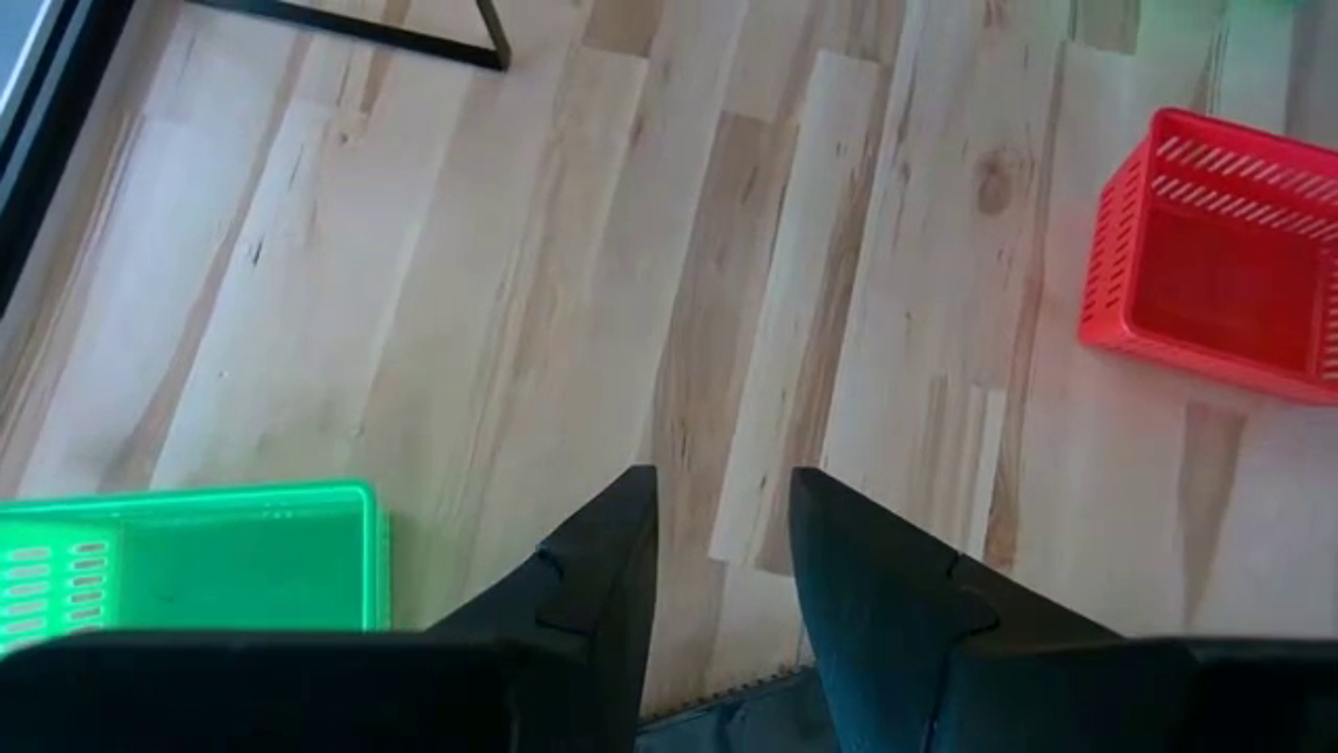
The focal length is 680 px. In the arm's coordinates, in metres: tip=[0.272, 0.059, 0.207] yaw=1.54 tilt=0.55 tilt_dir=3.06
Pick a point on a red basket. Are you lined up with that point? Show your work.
Red basket: at (1209, 295)
Spot straight below the gripper: (682, 512)
Offset right in the picture ≈ 0.274 m
Offset up in the picture ≈ 0.109 m
Picture right, in the arm's axes = (cos(yaw), sin(yaw)) = (cos(1.54), sin(1.54)) = (0.031, 1.000)
Picture up, in the arm's axes = (-sin(yaw), cos(yaw)) = (-1.000, 0.031)
Move = offset right × picture right + offset up × picture up = 0.274 × (0.031, 1.000) + 0.109 × (-1.000, 0.031) = (-0.101, 0.277) m
Target = tip + move = (0.272, 0.059) + (-0.101, 0.277) = (0.171, 0.336) m
Length of the move = √((-0.101)² + 0.277²) = 0.295 m
Lined up (within 0.02 m)? 0.295 ≥ 0.02, so no
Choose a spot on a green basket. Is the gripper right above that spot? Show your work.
Green basket: at (258, 557)
Spot straight below the gripper: (682, 512)
Offset right in the picture ≈ -0.199 m
Offset up in the picture ≈ -0.021 m
Picture right, in the arm's axes = (cos(yaw), sin(yaw)) = (cos(1.54), sin(1.54)) = (0.031, 1.000)
Picture up, in the arm's axes = (-sin(yaw), cos(yaw)) = (-1.000, 0.031)
Move = offset right × picture right + offset up × picture up = -0.199 × (0.031, 1.000) + (-0.021) × (-1.000, 0.031) = (0.015, -0.200) m
Target = tip + move = (0.272, 0.059) + (0.015, -0.200) = (0.287, -0.141) m
Length of the move = √(0.015² + (-0.200)²) = 0.201 m
Lined up (within 0.02 m)? 0.201 ≥ 0.02, so no
